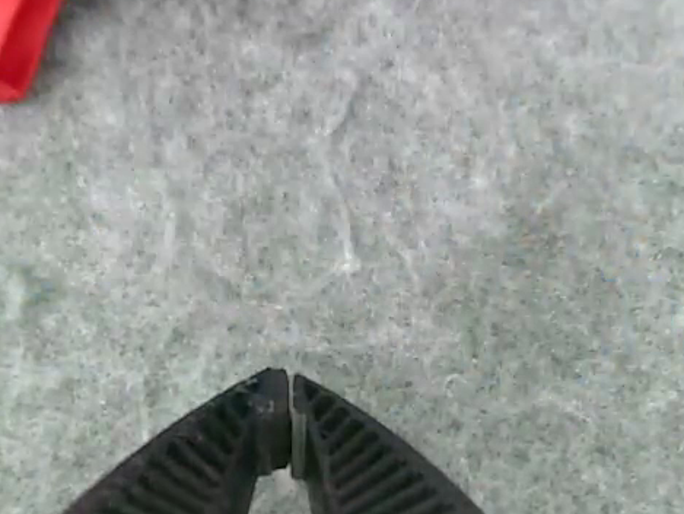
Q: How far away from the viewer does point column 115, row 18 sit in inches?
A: approx. 5.4 in
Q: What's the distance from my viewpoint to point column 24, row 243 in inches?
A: approx. 5.1 in
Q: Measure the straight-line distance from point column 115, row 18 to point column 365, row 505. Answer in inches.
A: approx. 4.3 in
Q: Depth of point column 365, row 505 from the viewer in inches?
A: approx. 3.6 in
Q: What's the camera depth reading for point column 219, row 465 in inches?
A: approx. 4.0 in
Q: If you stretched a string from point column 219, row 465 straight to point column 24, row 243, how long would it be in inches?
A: approx. 2.5 in
